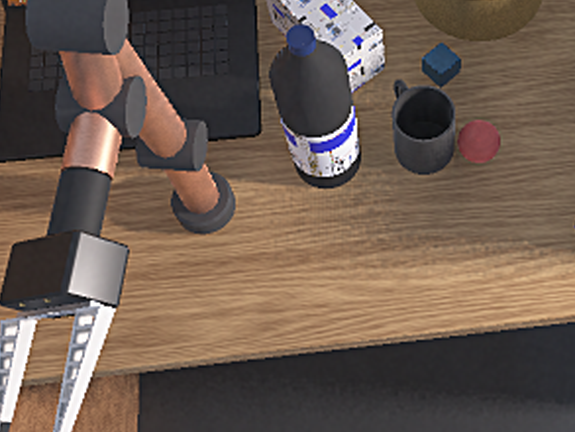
What's the camera's distance to pixel <183, 42>? Answer in a sentence. Answer: Pixel <183, 42> is at a depth of 1.44 m.
What's the camera's distance to pixel <87, 222>? Answer in a sentence. Answer: Pixel <87, 222> is at a depth of 0.92 m.
What's the camera's distance to pixel <554, 389>? Answer in a sentence. Answer: Pixel <554, 389> is at a depth of 2.12 m.
What's the camera's distance to pixel <252, 8>? Answer in a sentence. Answer: Pixel <252, 8> is at a depth of 1.44 m.
